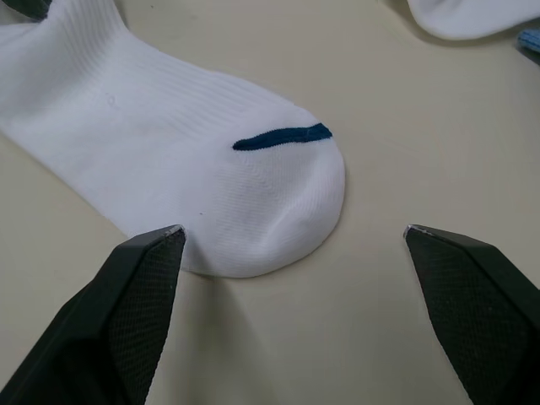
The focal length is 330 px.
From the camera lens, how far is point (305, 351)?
0.104 meters

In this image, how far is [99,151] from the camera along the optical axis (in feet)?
0.465

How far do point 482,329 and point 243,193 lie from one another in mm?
84

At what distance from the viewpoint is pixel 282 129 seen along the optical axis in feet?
0.444

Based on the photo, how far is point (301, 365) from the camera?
0.337 feet

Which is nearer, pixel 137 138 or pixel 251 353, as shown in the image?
pixel 251 353

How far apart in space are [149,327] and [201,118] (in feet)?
0.316

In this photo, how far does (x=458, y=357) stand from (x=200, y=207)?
9.0 cm

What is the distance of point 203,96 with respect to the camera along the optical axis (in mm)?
153

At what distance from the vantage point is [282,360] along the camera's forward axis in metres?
0.104

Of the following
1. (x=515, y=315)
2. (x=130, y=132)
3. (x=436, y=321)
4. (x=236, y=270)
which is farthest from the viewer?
(x=130, y=132)

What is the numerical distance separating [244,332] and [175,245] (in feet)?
0.124

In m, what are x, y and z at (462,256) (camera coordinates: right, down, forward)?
(0.043, 0.013, 0.073)

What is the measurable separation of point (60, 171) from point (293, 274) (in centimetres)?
10.8

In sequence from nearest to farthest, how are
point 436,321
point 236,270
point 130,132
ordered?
point 436,321
point 236,270
point 130,132

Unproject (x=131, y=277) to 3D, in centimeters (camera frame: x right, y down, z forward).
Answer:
(-2.8, 1.5, 6.5)

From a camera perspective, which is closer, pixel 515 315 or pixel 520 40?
pixel 515 315

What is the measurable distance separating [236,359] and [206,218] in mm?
49

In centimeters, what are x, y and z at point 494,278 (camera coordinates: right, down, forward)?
(4.5, 1.5, 6.5)

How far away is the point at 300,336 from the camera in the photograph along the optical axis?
0.106m

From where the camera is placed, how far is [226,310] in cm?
11.1

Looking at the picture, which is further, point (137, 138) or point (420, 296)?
point (137, 138)

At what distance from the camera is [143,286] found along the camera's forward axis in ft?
0.228
